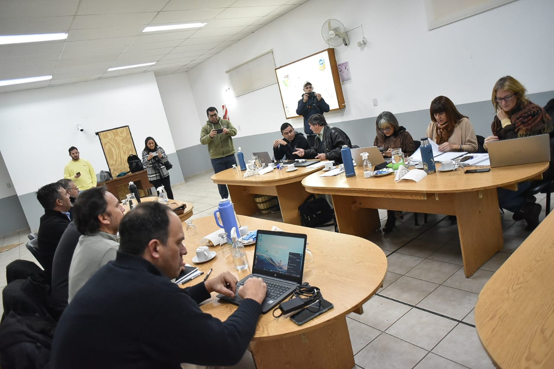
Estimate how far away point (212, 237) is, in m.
2.34
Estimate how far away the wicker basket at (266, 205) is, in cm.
531.2
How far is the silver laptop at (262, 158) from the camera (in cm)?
515.6
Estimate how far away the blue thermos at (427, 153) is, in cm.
274.4
